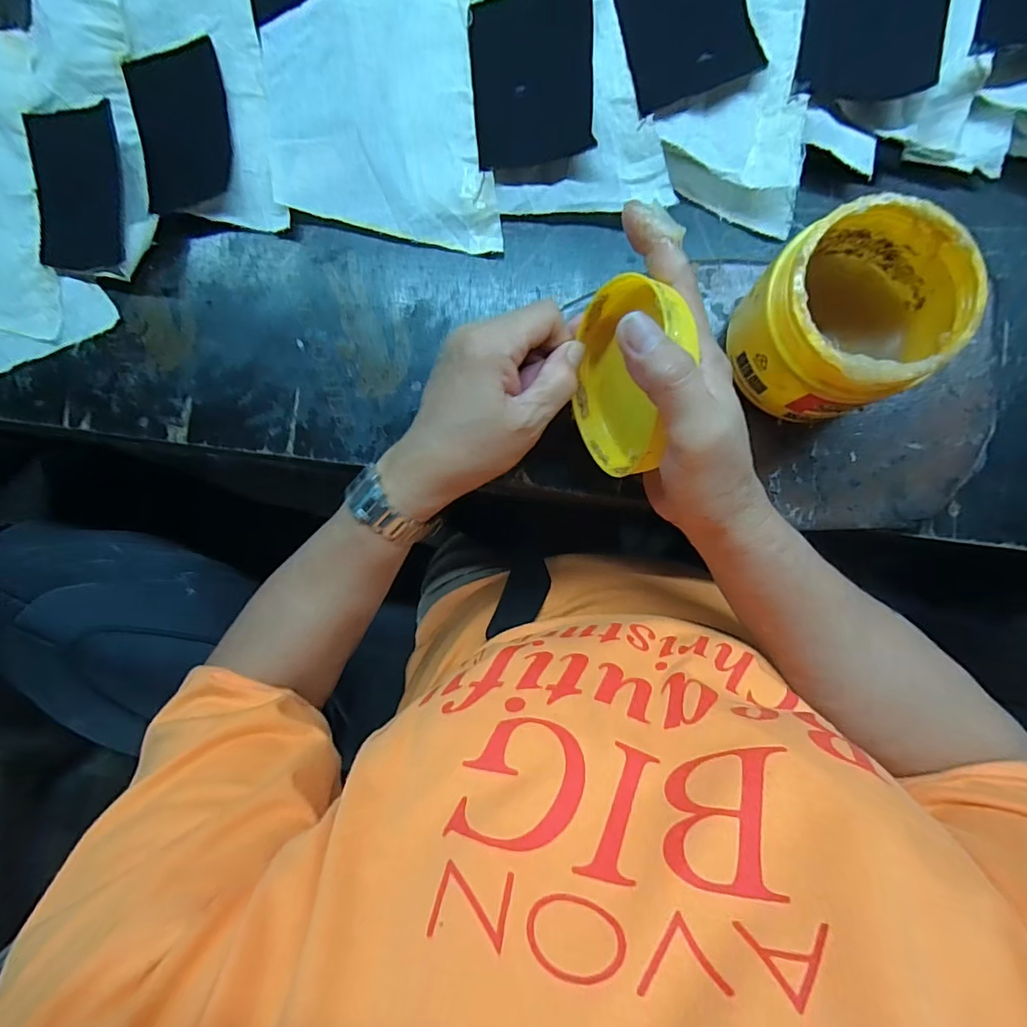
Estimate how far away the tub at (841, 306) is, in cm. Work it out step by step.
Endpoints: (736, 385), (974, 239)
True size ≈ 15.3 cm
Size in the image = √((974 − 736)² + (385 − 239)²) = 279 px
Focal length ≈ 500 px
Depth = focal length × true size / size in the image = 500 × 15.3 / 279 = 27.4 cm
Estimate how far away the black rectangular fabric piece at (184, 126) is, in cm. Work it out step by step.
Endpoints: (169, 51), (197, 205)
True size ≈ 11.1 cm
Size in the image = √((197 − 169)² + (205 − 51)²) = 157 px
Depth = focal length × true size / size in the image = 500 × 11.1 / 157 = 35.4 cm
